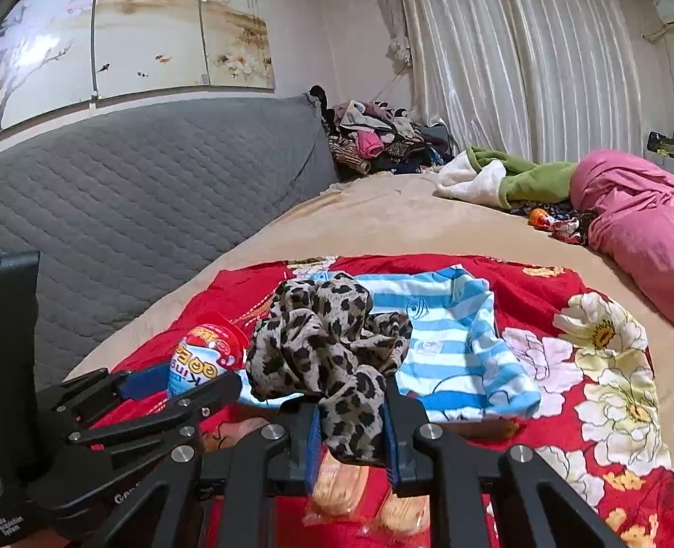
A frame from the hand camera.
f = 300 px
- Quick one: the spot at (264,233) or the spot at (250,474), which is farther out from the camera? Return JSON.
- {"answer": "spot at (264,233)"}
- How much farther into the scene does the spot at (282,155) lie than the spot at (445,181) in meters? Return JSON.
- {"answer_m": 0.249}
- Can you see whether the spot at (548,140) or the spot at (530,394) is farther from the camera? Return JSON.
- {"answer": "spot at (548,140)"}
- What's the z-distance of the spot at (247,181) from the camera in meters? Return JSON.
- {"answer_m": 1.102}
